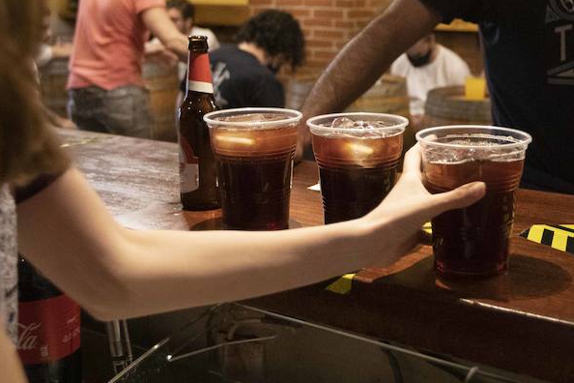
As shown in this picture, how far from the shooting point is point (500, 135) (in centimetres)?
110

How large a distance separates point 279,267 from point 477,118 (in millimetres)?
2927

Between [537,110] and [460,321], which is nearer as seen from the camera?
[460,321]

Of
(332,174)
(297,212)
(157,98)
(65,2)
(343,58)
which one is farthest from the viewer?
(65,2)

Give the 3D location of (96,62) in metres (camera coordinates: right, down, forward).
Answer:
(-1.12, -0.77, 4.74)

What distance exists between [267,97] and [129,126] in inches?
43.6

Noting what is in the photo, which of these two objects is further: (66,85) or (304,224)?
(66,85)

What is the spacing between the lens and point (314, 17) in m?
5.88

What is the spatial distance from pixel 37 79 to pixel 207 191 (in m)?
0.89

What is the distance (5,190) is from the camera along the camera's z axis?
852 millimetres

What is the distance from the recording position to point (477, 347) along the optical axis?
1.02 m

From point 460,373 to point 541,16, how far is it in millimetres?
1279

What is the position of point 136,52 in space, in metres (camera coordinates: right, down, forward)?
(-0.89, -0.83, 4.78)

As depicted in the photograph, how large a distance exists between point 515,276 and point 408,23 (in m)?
1.03

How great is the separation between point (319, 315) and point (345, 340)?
0.09 meters

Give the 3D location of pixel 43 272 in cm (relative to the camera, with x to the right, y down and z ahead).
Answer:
(-27, 9, 94)

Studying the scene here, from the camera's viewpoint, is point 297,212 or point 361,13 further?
point 361,13

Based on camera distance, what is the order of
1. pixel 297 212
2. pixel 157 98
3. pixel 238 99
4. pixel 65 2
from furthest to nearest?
pixel 65 2, pixel 157 98, pixel 238 99, pixel 297 212

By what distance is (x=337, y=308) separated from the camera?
1141 mm

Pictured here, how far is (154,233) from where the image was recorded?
997mm

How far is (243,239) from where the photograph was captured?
3.31ft

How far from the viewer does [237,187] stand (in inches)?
51.1

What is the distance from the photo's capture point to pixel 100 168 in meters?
1.91
